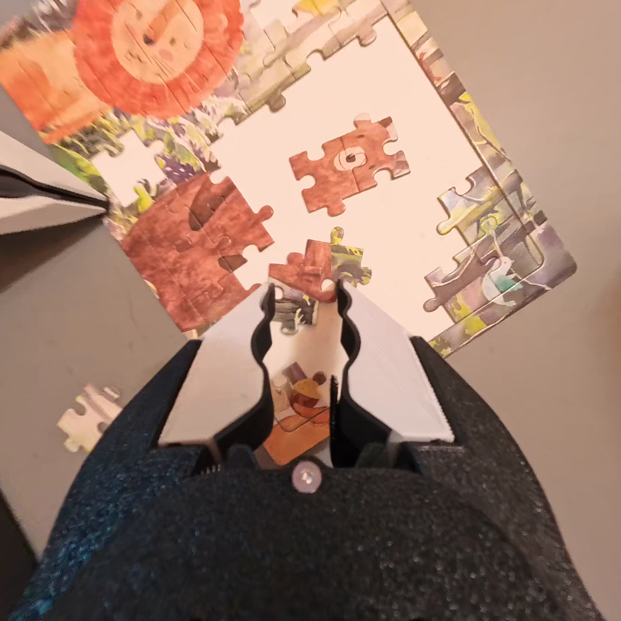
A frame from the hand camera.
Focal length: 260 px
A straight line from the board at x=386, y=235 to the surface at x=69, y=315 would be 199 mm long.
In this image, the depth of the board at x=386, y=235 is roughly 156 mm.
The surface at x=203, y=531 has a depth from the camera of 44 mm.
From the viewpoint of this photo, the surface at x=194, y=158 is 154 mm away.
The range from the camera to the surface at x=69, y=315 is 160 mm.
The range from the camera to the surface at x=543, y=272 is 155 mm.
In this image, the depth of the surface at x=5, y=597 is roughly 155 mm.
